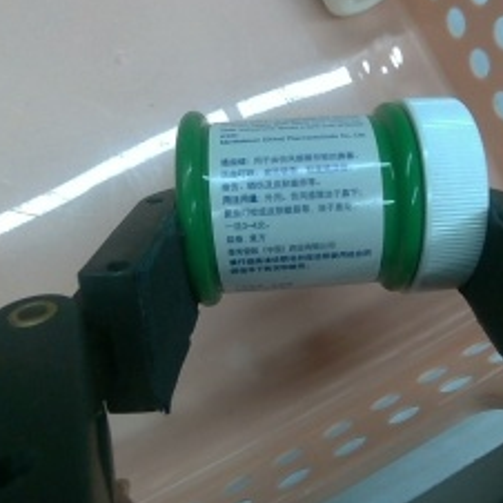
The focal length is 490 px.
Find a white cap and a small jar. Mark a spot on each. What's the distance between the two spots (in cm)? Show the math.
White cap: pixel (444, 123), depth: about 8.7 cm
Small jar: pixel (330, 201), depth: about 8.3 cm
Difference in the image plane: about 2.5 cm
Depth difference = 8.7 - 8.3 = 0.4 cm
Straight-line distance = sqrt(difference in the image plane^2 + depth difference^2) = sqrt(2.5^2 + 0.4^2) = 2.5 cm
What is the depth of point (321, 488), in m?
0.102
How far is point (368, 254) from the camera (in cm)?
8.7
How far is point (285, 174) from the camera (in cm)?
8.2
